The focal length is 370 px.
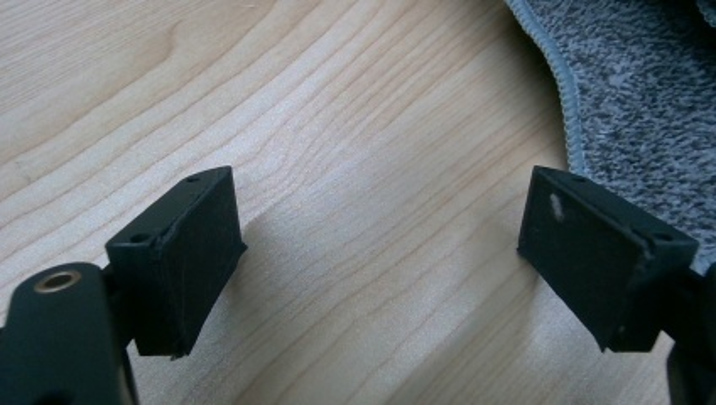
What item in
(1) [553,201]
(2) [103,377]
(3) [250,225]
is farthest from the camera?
(3) [250,225]

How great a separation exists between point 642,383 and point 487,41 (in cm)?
11.7

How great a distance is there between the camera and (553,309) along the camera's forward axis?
9.8cm

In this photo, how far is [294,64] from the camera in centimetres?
13.0

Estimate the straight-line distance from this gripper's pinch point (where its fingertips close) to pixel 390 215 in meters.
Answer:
0.010

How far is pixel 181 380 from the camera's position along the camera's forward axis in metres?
0.092

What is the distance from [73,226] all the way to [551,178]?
129mm

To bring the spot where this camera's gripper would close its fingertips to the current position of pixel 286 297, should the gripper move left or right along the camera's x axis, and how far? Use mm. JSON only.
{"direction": "left", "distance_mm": 24}

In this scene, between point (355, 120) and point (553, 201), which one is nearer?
point (553, 201)

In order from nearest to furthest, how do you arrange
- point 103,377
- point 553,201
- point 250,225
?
point 103,377 → point 553,201 → point 250,225

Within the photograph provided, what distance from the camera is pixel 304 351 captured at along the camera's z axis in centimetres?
9.4

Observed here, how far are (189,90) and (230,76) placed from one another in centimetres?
1.4

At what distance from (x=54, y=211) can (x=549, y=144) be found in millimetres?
154

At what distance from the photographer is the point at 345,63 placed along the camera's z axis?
13.1 centimetres

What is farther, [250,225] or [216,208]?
[250,225]

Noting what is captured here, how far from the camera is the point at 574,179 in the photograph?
8.3 centimetres

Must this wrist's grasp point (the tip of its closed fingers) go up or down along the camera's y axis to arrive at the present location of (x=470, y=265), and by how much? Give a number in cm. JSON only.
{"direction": "down", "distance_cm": 2.2}

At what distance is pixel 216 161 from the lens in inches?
4.53

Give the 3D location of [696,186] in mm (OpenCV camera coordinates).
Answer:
(93, -5, 100)

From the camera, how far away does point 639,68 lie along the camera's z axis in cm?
11.7

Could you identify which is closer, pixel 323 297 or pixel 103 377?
pixel 103 377

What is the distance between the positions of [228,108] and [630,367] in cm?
13.8

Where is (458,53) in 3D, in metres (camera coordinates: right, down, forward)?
(0.037, -0.055, 0.134)

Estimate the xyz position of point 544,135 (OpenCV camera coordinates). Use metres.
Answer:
(0.061, -0.022, 0.120)

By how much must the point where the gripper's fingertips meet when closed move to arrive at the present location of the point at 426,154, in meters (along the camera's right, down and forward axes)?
(0.017, -0.011, 0.009)

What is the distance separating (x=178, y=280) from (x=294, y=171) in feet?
0.175

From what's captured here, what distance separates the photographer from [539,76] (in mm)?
130
